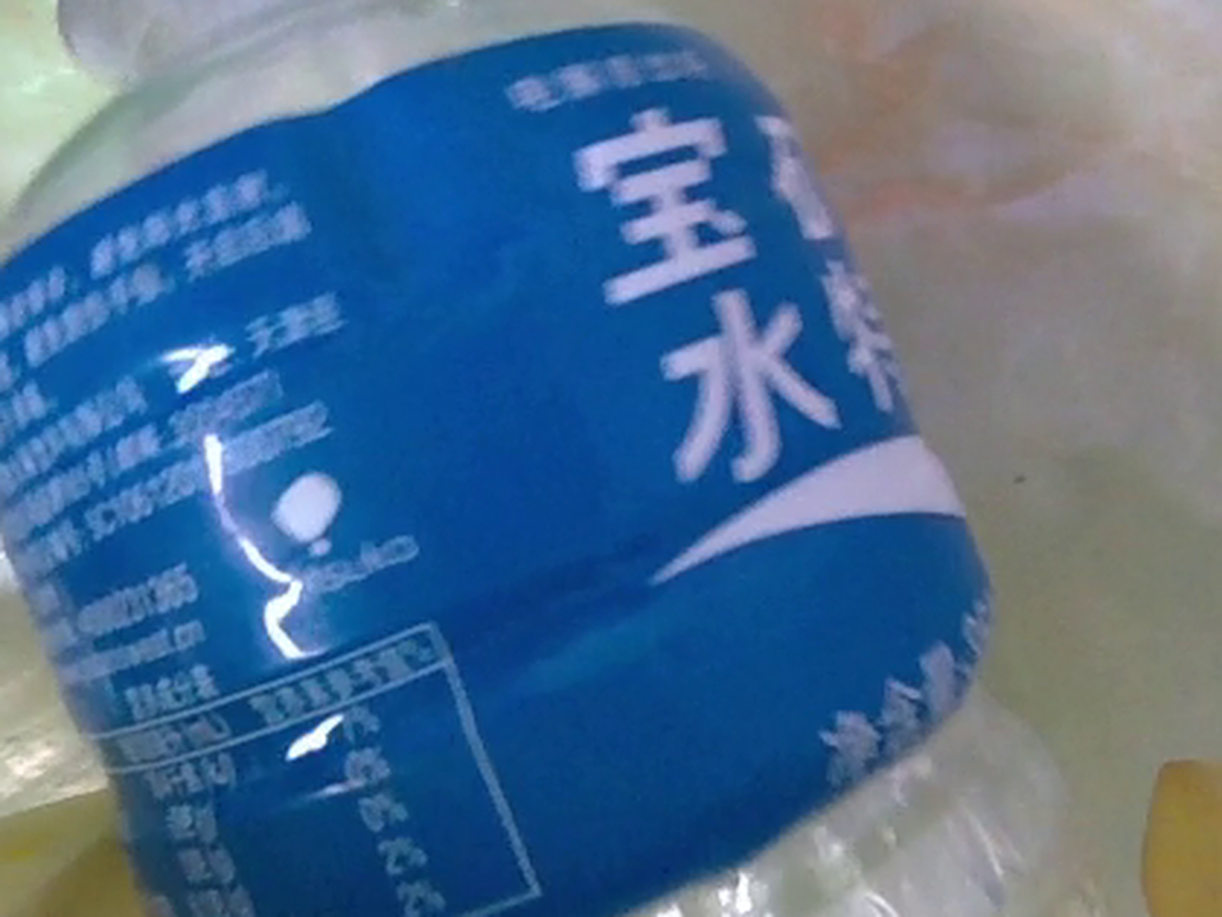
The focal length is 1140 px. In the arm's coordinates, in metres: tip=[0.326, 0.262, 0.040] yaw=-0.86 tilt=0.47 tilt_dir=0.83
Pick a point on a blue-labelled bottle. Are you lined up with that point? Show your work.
Blue-labelled bottle: at (472, 560)
Where the gripper would land: (684, 740)
Gap right in the image: about -0.007 m
Gap up in the image: about 0.026 m
Image right, in the arm's axes = (cos(yaw), sin(yaw)) = (cos(-0.86), sin(-0.86)) = (0.652, -0.758)
Image up, in the arm's axes = (-sin(yaw), cos(yaw)) = (0.758, 0.652)
Move = gap right * image right + gap up * image up = -0.007 * (0.652, -0.758) + 0.026 * (0.758, 0.652) = (0.015, 0.022) m
New position = tip + move = (0.326, 0.262) + (0.015, 0.022) = (0.341, 0.284) m
Length of the move = sqrt(0.015^2 + 0.022^2) = 0.027 m
Lined up (within 0.02 m)? 0.027 >= 0.02, so no
